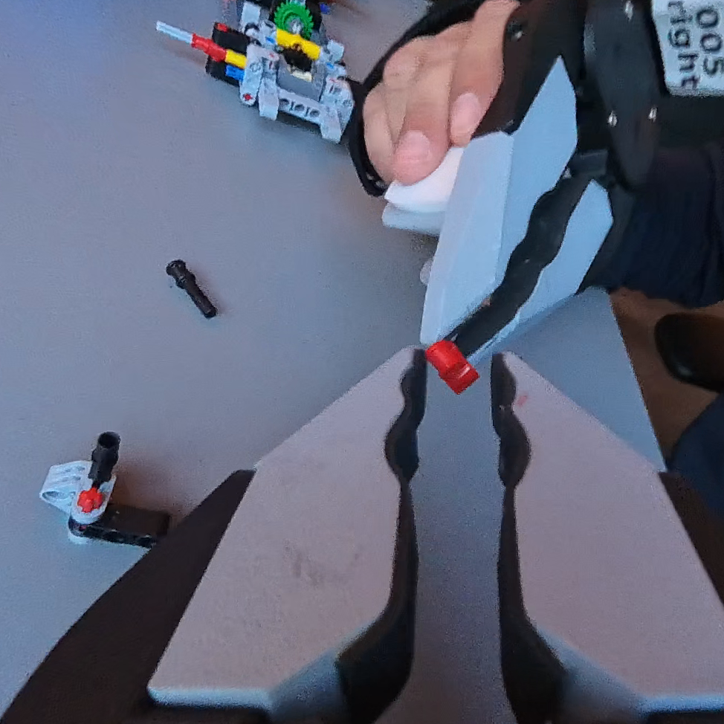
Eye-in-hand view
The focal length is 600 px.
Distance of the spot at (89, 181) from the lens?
25.9 cm
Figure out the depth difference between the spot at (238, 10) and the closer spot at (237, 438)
19.7 cm
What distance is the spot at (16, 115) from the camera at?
26.7 cm
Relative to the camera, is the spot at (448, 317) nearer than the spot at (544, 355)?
Yes
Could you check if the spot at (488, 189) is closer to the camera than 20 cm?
Yes
